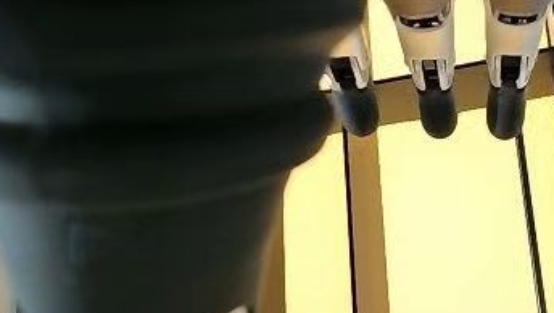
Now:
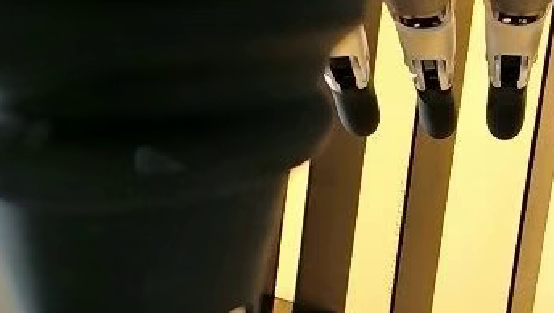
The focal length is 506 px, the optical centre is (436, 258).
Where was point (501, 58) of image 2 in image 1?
on the gripper
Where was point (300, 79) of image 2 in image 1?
on the gripper
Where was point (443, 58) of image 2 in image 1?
on the gripper
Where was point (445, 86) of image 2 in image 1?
on the gripper
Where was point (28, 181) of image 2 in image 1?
on the gripper
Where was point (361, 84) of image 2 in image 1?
on the gripper
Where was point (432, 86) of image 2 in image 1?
on the gripper
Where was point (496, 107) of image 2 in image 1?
on the gripper
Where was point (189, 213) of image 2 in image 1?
on the gripper
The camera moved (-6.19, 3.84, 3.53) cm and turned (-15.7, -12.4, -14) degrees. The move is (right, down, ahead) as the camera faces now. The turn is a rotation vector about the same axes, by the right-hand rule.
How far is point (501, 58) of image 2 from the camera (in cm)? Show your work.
Same point in image 1: it moves with the camera, so can't triangulate
Depth by eye ≈ 15.7 cm
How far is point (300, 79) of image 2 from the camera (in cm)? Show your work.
Same point in image 1: it moves with the camera, so can't triangulate
Depth by eye ≈ 5.7 cm
